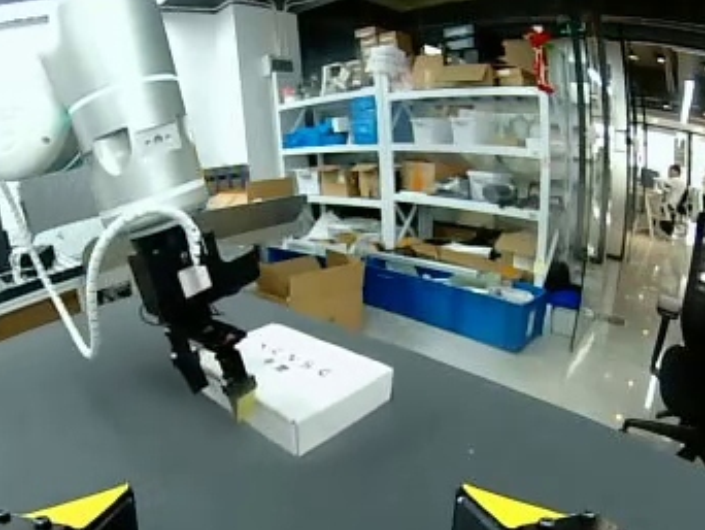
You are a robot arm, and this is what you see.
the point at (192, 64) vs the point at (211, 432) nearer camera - the point at (211, 432)
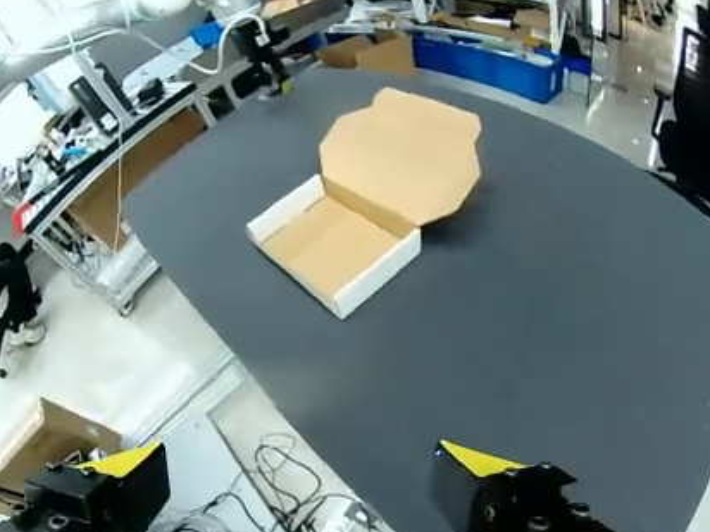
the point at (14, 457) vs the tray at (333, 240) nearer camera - the tray at (333, 240)
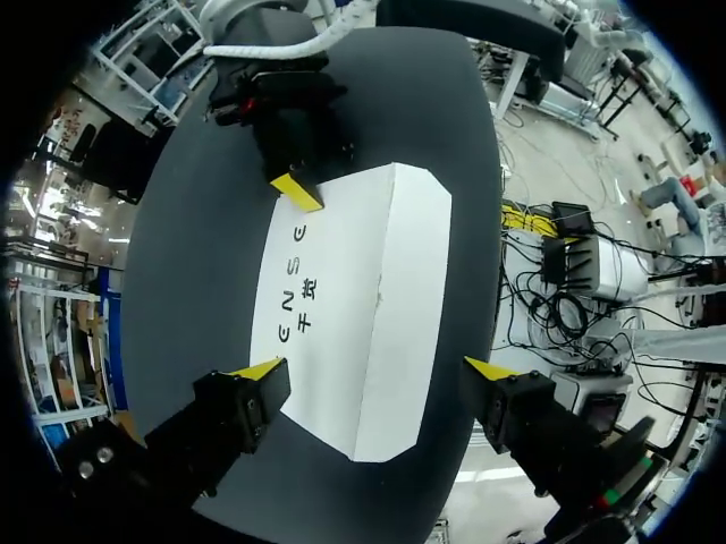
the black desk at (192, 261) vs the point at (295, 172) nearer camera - the point at (295, 172)
